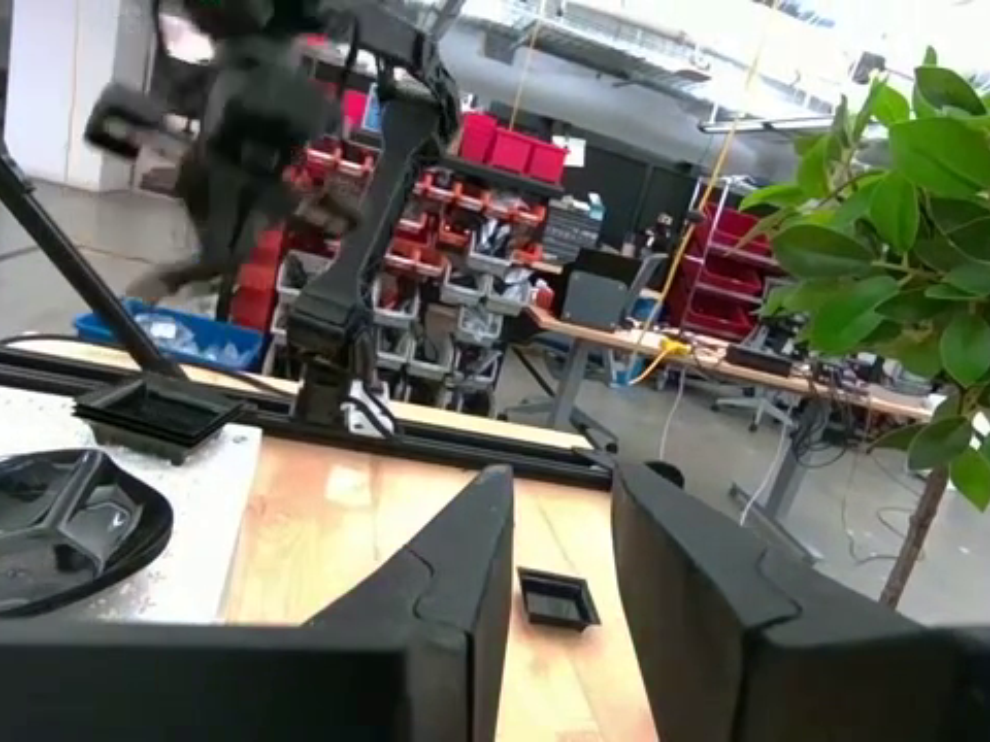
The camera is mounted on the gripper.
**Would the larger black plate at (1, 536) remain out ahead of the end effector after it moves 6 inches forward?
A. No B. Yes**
A

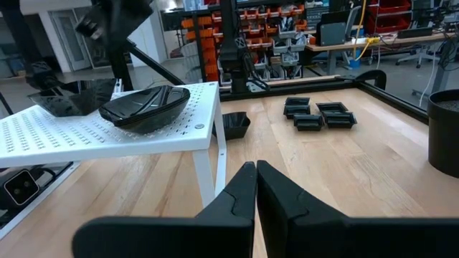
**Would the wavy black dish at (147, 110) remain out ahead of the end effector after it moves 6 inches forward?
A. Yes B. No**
B

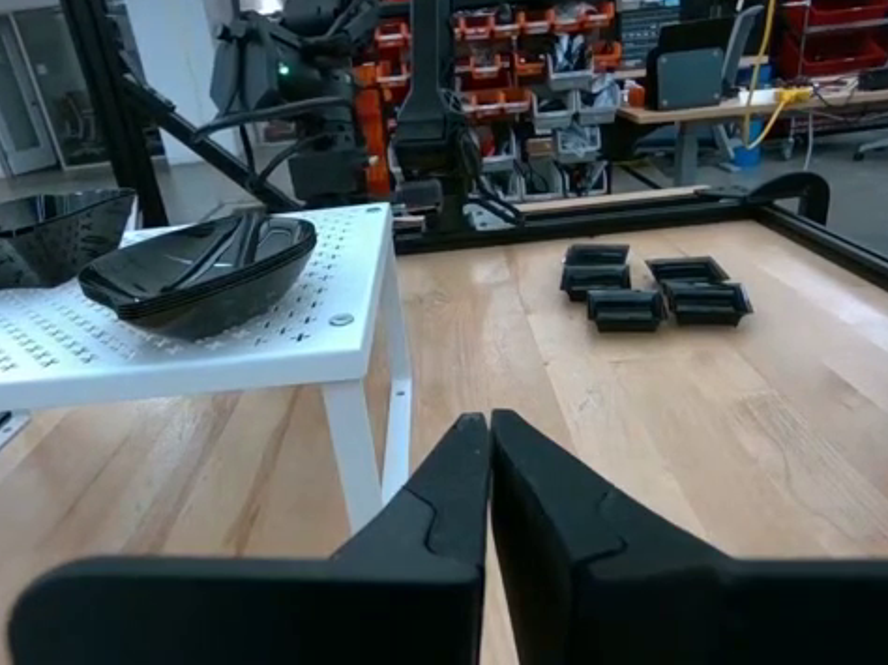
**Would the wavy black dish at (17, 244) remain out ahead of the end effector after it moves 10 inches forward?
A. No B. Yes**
A

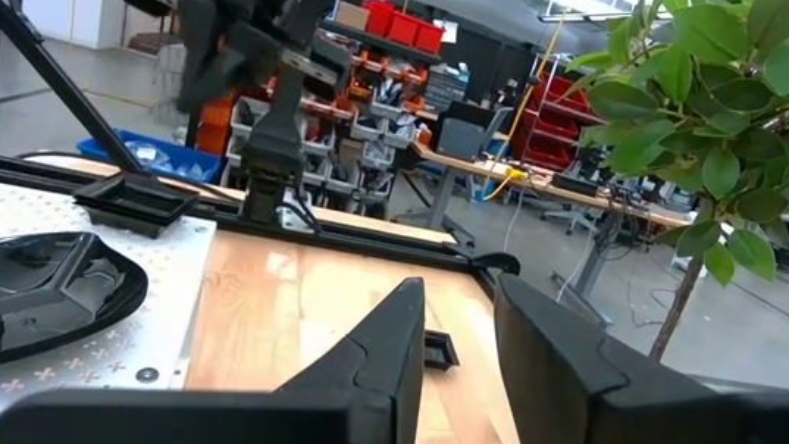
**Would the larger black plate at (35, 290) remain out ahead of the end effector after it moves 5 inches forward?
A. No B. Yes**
A

